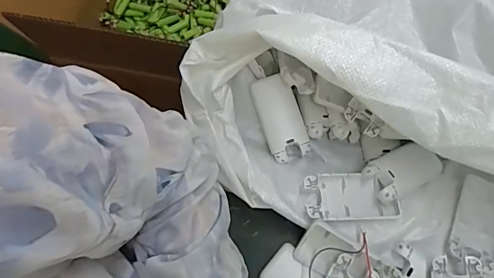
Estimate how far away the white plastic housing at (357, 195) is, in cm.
40.1
